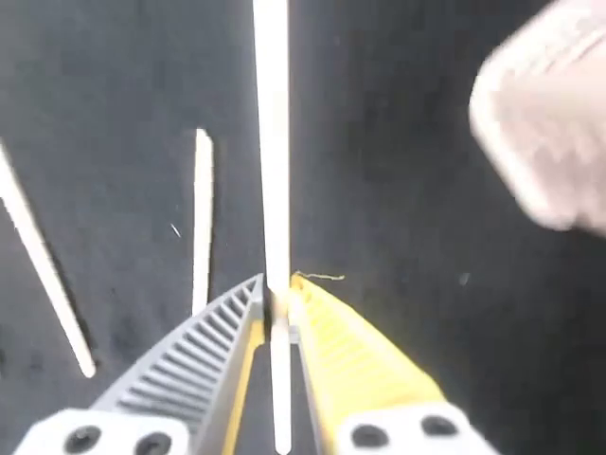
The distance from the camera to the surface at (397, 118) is 0.18 metres.
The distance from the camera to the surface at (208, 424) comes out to 0.08 metres.
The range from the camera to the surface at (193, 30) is 0.18 metres.
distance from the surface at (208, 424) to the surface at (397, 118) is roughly 0.14 metres
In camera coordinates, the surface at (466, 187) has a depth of 0.18 metres.
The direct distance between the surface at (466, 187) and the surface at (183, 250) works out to 0.13 metres.
